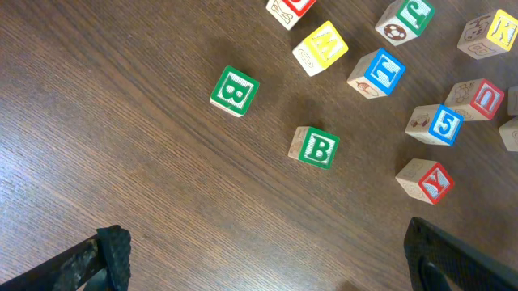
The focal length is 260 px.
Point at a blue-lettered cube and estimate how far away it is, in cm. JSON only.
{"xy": [434, 125], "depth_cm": 23.8}
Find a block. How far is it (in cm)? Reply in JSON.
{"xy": [322, 48], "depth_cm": 21.6}
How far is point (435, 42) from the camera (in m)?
0.269
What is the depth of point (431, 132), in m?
0.238
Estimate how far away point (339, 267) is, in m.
0.264
